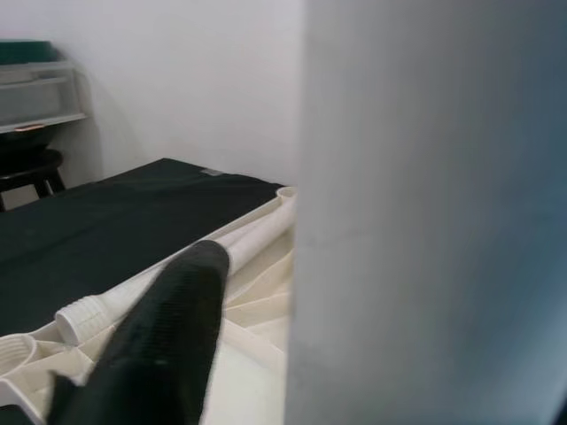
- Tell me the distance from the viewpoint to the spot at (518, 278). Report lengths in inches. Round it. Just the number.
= 3
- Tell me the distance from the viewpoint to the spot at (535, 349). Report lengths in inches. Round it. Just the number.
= 3
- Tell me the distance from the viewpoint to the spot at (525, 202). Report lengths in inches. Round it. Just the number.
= 3
